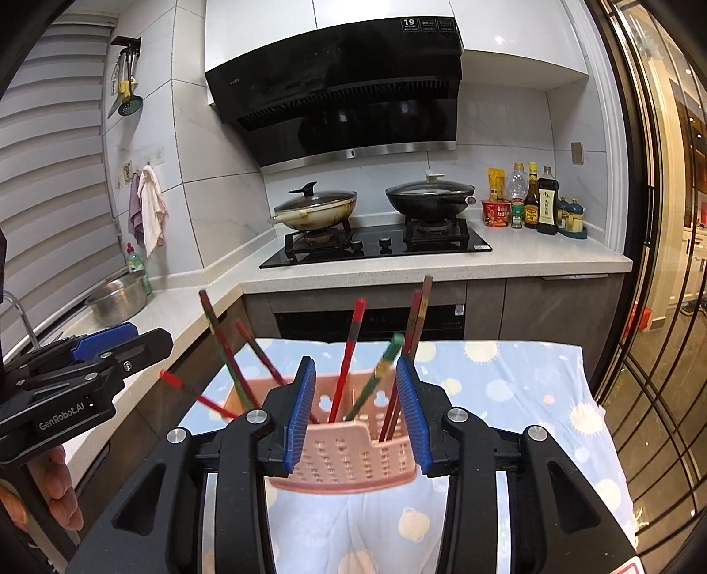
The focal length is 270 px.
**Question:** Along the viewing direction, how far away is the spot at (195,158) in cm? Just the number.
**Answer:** 73.7

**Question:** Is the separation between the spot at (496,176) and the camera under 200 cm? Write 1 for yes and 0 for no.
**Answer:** 1

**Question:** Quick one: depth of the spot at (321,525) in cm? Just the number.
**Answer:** 22.7

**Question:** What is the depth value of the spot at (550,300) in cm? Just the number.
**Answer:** 68.6

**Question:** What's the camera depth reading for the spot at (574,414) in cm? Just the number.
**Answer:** 28.3

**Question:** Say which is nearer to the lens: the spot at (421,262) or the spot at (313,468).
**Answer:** spot at (313,468)

